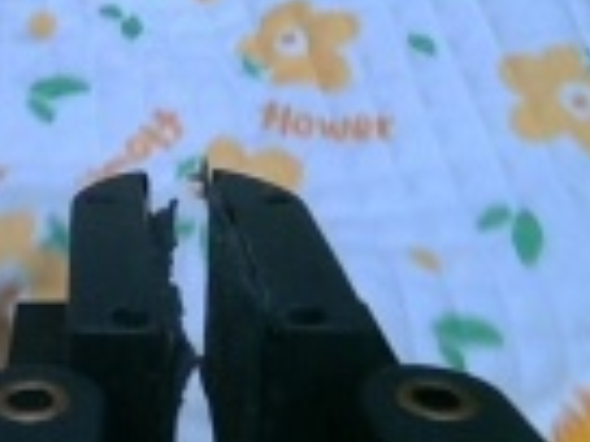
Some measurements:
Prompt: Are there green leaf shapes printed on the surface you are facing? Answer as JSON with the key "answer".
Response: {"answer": "yes"}

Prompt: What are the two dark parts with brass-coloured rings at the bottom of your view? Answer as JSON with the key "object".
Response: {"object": "gripper fingers"}

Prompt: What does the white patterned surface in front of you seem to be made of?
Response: It seems to be made of quilted fabric.

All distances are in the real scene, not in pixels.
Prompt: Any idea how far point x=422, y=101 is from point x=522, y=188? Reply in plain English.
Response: Around 2.9 cm, point to point.

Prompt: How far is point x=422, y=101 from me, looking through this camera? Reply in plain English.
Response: Maybe 21.8 cm.

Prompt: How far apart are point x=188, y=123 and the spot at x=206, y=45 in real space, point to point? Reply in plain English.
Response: 2.6 cm or so.

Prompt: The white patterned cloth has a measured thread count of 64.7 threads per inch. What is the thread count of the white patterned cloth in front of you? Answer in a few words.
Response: 64.7 threads per inch

